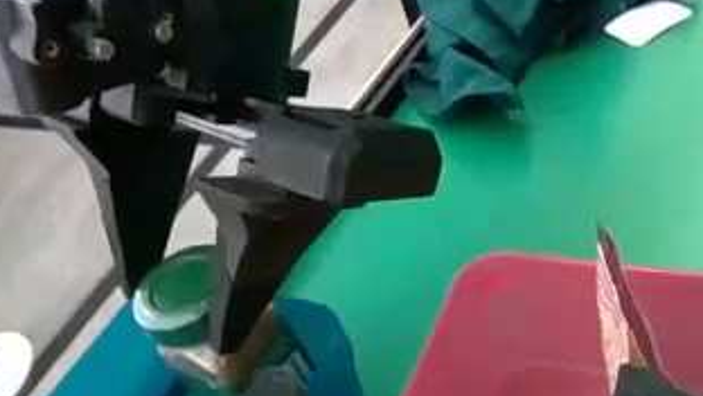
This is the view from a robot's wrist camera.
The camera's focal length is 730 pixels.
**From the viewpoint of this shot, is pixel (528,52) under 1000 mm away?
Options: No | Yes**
Yes

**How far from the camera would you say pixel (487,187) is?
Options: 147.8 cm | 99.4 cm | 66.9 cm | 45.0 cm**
45.0 cm

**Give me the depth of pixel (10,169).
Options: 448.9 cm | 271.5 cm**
271.5 cm

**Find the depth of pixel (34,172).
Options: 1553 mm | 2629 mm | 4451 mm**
2629 mm

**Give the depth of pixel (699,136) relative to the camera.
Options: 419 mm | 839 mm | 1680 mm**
419 mm

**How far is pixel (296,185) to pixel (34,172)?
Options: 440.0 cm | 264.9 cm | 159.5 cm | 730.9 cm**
264.9 cm

